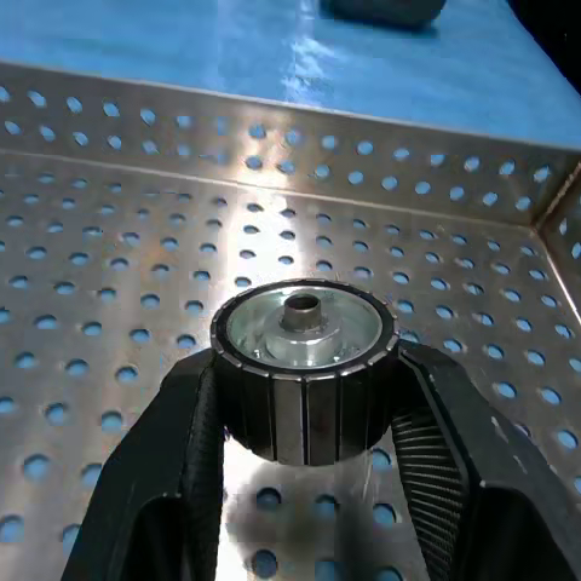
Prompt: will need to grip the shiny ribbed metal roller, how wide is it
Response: Looks like 0.030 meters.

